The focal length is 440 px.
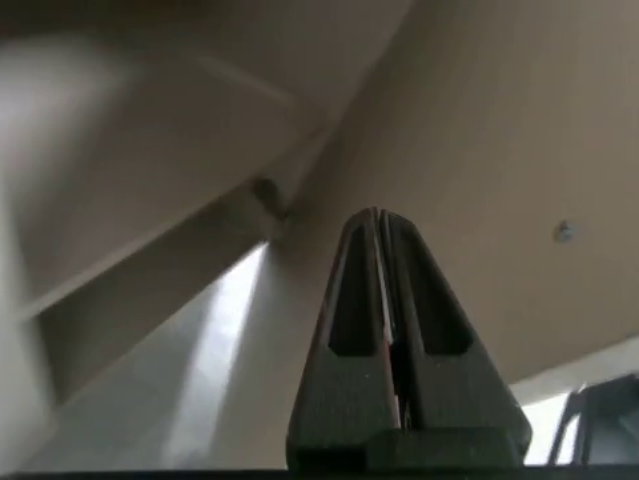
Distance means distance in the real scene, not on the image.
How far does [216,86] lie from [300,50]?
0.104 meters

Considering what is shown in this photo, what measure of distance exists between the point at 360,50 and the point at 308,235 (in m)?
0.248

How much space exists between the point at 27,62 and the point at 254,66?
0.229 meters

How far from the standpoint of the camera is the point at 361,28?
44.0 cm

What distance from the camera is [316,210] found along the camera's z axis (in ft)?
1.899

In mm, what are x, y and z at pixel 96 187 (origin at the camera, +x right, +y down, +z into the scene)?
(-186, -44, 375)

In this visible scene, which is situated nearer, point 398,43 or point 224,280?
point 398,43

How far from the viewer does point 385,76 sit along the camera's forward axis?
45.2 centimetres

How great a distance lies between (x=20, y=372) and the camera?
319 millimetres

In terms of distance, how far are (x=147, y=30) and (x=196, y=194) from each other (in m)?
0.240

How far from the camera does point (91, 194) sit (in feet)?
1.214

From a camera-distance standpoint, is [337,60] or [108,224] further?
[337,60]

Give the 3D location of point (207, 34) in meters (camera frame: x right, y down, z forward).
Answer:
(-0.137, -0.252, 0.541)

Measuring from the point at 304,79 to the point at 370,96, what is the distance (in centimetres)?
8.8

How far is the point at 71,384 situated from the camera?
528 millimetres

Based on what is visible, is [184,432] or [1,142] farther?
[184,432]

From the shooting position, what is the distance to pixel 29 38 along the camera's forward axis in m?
0.440

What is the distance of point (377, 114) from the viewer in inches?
18.35

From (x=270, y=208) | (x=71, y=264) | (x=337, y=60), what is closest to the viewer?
(x=71, y=264)

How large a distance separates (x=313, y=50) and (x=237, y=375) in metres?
0.504

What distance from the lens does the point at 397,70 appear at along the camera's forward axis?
1.436 feet

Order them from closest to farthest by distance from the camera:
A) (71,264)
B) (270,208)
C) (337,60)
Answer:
(71,264)
(337,60)
(270,208)

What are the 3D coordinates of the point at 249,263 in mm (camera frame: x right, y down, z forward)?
(-128, 43, 818)
